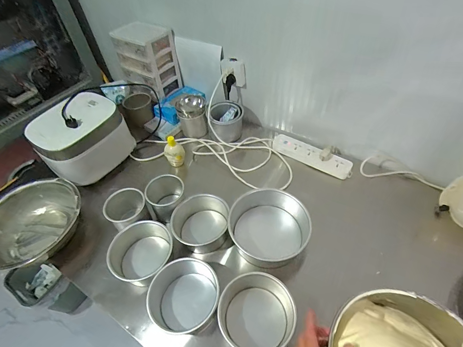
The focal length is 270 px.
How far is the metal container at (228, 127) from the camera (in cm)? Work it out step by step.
Edges: (227, 100), (227, 142)
Real size ~ 15.6 cm
Apparent size = 142 - 100 = 42 px
Distance from the camera = focal length * real size / apparent size = 270 * 15.6 / 42 = 100.3 cm
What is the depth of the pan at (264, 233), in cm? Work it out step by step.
Edges: (227, 228), (312, 228)
Real size ~ 22.6 cm
Apparent size = 312 - 227 = 85 px
Distance from the camera = focal length * real size / apparent size = 270 * 22.6 / 85 = 71.8 cm
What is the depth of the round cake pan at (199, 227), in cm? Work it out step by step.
Edges: (200, 194), (199, 254)
Real size ~ 16.7 cm
Apparent size = sqrt((200 - 199)**2 + (254 - 194)**2) = 60 px
Distance from the camera = focal length * real size / apparent size = 270 * 16.7 / 60 = 75.2 cm
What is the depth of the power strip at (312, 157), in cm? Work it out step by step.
Edges: (273, 140), (351, 172)
Real size ~ 28.4 cm
Apparent size = sqrt((351 - 273)**2 + (172 - 140)**2) = 84 px
Distance from the camera = focal length * real size / apparent size = 270 * 28.4 / 84 = 91.3 cm
